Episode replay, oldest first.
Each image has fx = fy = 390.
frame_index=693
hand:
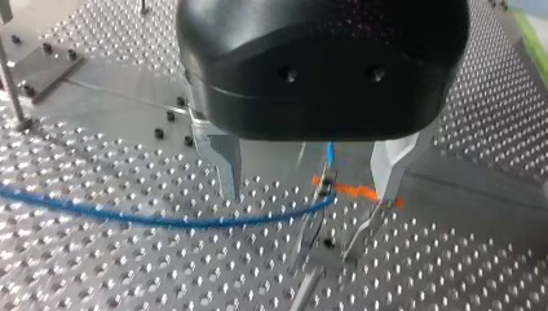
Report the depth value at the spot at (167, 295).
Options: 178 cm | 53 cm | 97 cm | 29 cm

29 cm

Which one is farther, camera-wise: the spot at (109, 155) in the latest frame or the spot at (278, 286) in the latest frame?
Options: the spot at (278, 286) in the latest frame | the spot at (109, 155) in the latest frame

the spot at (109, 155) in the latest frame

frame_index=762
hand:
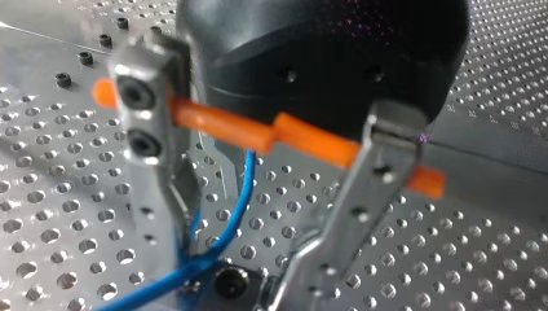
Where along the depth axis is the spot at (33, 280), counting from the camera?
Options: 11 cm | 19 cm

19 cm

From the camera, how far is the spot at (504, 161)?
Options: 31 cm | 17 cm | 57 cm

31 cm

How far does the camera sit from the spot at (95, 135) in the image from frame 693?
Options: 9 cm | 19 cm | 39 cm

39 cm

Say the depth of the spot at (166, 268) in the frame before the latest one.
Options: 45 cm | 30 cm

30 cm

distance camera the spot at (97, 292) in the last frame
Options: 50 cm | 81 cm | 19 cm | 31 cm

19 cm

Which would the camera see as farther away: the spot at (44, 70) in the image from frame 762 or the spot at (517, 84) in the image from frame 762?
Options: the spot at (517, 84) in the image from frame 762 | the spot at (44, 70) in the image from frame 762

the spot at (517, 84) in the image from frame 762

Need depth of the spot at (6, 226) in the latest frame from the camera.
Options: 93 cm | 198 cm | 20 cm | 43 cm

20 cm

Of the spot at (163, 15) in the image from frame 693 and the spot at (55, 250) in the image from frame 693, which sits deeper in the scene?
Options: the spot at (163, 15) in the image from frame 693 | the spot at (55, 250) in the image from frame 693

the spot at (163, 15) in the image from frame 693

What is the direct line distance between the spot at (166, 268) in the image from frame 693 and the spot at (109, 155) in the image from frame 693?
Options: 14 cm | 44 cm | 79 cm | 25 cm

14 cm

